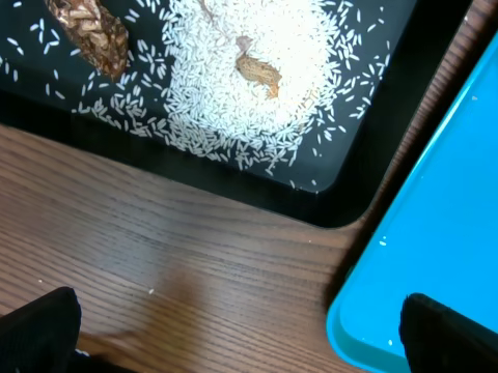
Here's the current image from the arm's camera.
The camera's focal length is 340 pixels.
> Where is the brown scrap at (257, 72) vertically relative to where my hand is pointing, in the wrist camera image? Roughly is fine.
Up 5 cm
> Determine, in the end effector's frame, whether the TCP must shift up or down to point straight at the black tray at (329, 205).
Down
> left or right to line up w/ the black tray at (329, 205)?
Right
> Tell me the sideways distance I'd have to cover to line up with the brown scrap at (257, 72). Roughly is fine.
Right 1 cm
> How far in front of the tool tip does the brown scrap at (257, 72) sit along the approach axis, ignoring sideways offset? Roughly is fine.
14 cm
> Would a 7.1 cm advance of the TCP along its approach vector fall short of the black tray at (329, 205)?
Yes
